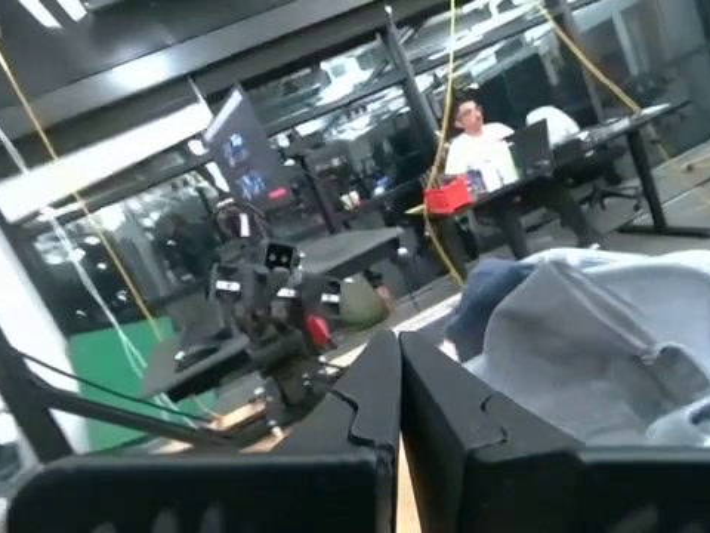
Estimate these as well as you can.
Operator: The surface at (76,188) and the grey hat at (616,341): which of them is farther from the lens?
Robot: The surface at (76,188).
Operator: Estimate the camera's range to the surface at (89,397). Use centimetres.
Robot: 74.9 cm.
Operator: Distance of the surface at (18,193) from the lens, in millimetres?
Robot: 3493 mm.
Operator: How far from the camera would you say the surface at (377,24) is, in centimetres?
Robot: 358.9 cm.
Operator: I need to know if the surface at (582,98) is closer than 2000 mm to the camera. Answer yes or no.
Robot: No.
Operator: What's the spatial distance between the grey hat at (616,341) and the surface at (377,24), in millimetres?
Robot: 3747 mm.
